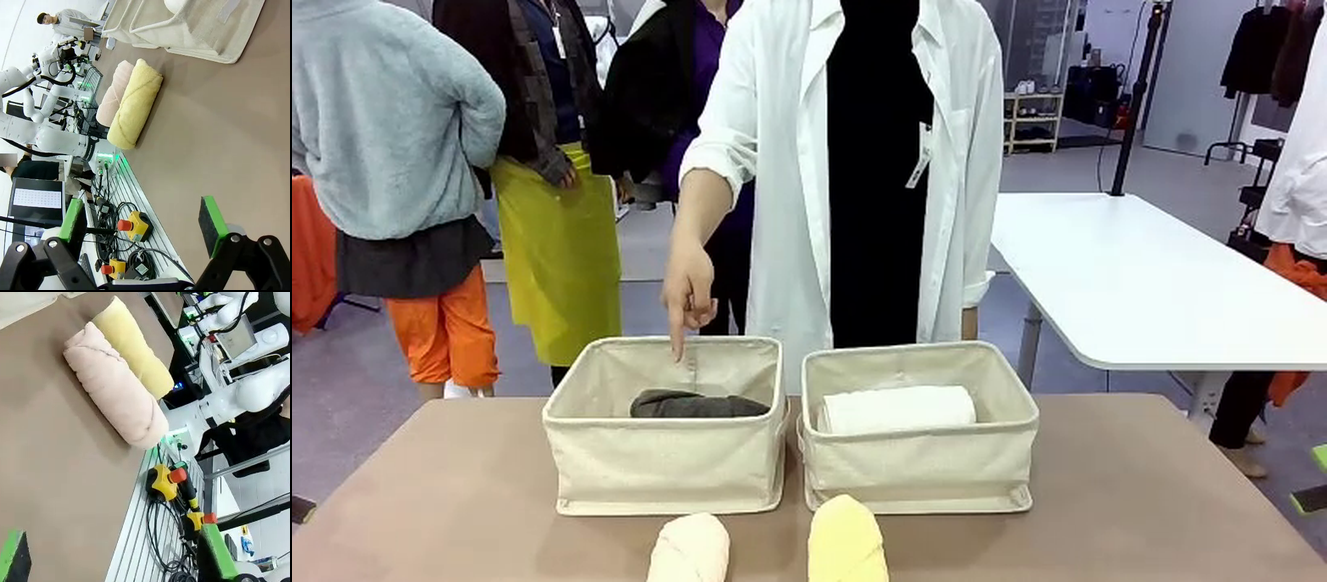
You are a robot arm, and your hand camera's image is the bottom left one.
The vector from the cream-peach towel at (116, 385) to point (216, 316) has a length of 169 cm.
The range from the camera to the cream-peach towel at (116, 385) is 45 cm.
Given point (31, 544) and point (7, 386), the farther one from the lens is point (7, 386).
Seen from the camera, point (201, 403) lies at a depth of 101 cm.
A string stretched from point (7, 386) to point (107, 430) would measure 19 cm.
Of point (107, 430) and point (170, 580), the camera is farther from point (170, 580).
When point (87, 295) and point (216, 316) are compared by distance to the camera, the closer is point (87, 295).
